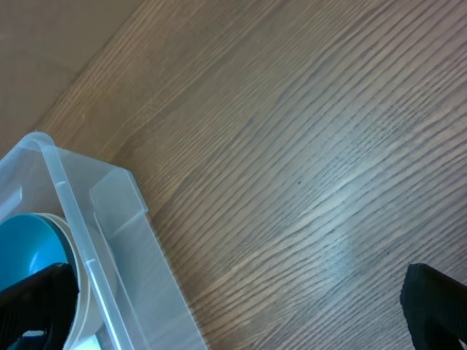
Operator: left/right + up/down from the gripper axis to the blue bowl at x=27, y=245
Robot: Move the gripper 26.5 cm to the left and 21.0 cm down.
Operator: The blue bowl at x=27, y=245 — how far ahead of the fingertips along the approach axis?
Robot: Roughly 27.4 cm.
